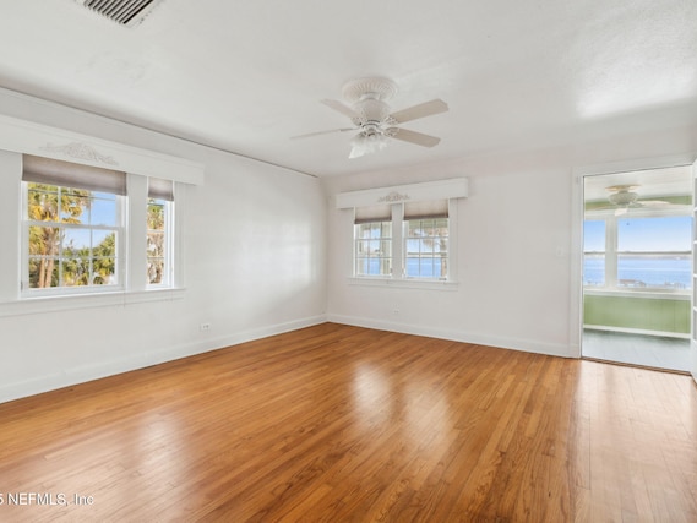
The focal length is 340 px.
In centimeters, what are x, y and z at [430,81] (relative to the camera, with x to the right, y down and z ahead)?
(65, -144, 273)

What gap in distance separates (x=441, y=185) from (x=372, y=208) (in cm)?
130

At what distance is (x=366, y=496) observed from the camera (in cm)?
179

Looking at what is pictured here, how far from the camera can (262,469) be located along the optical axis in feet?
6.62

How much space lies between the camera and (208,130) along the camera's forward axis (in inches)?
154

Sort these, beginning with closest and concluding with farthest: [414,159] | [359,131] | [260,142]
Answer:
[359,131] < [260,142] < [414,159]

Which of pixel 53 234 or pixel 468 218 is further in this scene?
pixel 468 218

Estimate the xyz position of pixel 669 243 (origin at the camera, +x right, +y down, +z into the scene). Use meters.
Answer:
(5.48, -0.32, 5.83)

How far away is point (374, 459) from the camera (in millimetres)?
2111

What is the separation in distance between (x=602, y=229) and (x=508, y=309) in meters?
3.35

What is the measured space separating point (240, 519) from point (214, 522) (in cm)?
12

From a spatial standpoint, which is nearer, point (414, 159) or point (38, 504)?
point (38, 504)

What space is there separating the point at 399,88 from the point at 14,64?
2907mm

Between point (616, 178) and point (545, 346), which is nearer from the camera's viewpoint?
point (545, 346)

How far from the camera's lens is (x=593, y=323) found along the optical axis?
6.20 meters

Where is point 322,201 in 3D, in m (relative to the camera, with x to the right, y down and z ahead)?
(-0.48, -1.12, 6.41)

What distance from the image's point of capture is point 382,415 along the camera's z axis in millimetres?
2694

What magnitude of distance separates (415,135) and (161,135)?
2.98 m

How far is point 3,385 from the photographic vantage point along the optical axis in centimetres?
293

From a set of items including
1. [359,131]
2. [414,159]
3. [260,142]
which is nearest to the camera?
[359,131]

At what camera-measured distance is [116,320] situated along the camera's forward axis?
3.65 m

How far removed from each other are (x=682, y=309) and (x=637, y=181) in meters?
2.16

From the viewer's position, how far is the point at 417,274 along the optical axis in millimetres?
5514
